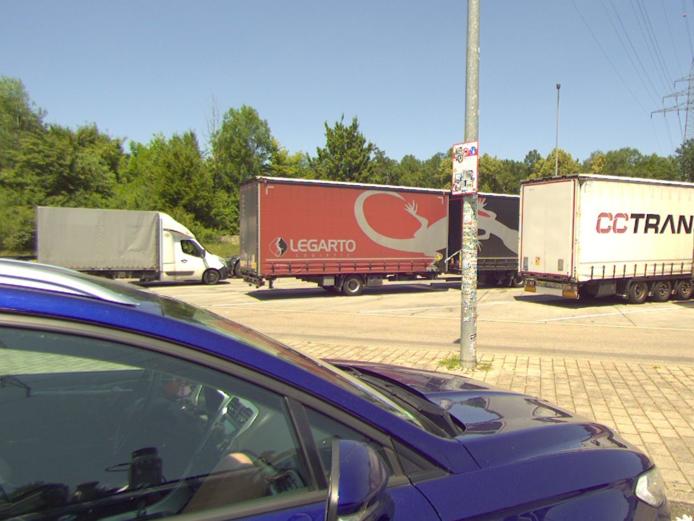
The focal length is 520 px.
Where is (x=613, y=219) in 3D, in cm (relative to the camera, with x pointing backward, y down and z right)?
(-1587, -127, 857)

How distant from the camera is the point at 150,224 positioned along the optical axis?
23122mm

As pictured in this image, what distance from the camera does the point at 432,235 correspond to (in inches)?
812

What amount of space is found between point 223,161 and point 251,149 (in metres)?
2.42

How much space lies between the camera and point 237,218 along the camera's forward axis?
66.1 ft

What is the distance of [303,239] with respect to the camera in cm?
1837

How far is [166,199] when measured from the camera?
126 feet

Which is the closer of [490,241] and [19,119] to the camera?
[490,241]

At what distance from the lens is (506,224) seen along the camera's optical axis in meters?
22.2

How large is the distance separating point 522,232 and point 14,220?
27.8 m

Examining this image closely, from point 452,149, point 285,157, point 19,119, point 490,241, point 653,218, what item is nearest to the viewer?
point 452,149

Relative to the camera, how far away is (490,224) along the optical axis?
21.9 meters

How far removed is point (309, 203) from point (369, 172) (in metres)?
30.7

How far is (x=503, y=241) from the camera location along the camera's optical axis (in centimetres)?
2218

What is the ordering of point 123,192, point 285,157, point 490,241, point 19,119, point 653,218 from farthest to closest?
point 19,119, point 285,157, point 123,192, point 490,241, point 653,218

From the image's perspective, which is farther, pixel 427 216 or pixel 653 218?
pixel 427 216

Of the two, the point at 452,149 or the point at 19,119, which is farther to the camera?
the point at 19,119

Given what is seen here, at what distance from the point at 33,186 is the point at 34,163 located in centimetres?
253

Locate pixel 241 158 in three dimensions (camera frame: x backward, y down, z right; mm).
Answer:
(-42385, -7791, -8260)

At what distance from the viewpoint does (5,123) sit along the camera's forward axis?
43.5 m

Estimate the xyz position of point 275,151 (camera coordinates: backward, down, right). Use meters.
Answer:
(-42.73, -8.45, -5.65)

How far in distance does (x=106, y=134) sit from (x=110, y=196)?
43.8ft

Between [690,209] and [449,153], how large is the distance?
12.7m
